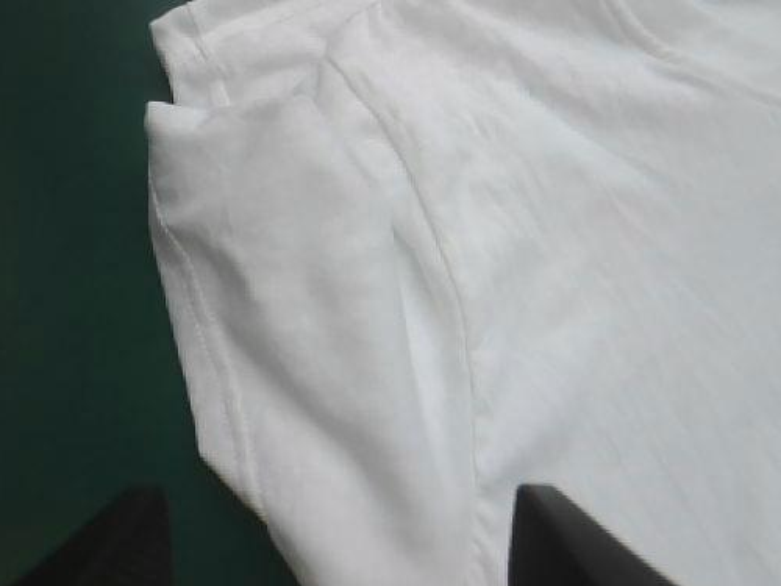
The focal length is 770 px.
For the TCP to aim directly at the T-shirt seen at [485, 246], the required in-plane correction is 4.9 cm right and 0.9 cm up.
